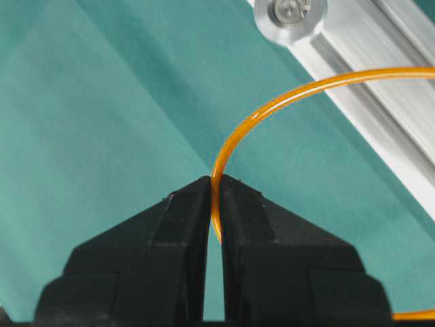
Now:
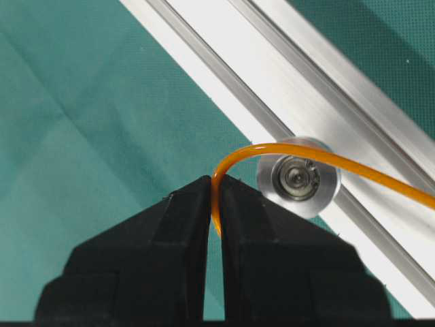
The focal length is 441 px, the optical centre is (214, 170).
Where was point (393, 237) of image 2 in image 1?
[363, 86]
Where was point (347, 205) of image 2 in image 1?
[327, 58]
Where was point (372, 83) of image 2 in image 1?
out of view
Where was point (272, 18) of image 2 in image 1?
out of view
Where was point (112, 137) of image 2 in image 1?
[112, 8]
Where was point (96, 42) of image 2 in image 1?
out of view
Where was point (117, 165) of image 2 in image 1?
[115, 36]
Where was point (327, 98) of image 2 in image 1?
out of view
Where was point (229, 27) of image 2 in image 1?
out of view
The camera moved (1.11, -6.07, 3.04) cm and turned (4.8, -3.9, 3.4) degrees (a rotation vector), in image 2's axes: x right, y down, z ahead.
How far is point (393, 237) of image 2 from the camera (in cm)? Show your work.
Match in image 1: (363, 86)
Lens distortion: small
Without the rotation = (363, 86) rotated by (-4.8, 3.9, -3.4) degrees = (391, 112)
Parallax in y = 112 − 237 = -125 px
Pixels from centre = 112 − 170 = -58 px
Depth = (focal length × move down − pixels from centre × move ahead) / parallax = (441 × (-6.07) − (-58) × 3.04) / (-125) = (-2676.87 − (-176.32)) / (-125) = -2500.55 / (-125) = 20.0 cm
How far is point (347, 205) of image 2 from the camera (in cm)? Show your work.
Match in image 1: (327, 58)
Lens distortion: small
Without the rotation = (327, 58) rotated by (-4.8, 3.9, -3.4) degrees = (351, 87)
Parallax in y = 87 − 205 = -118 px
Pixels from centre = 87 − 170 = -83 px
Depth = (focal length × move down − pixels from centre × move ahead) / parallax = (441 × (-6.07) − (-83) × 3.04) / (-118) = (-2676.87 − (-252.32)) / (-118) = -2424.55 / (-118) = 20.5 cm
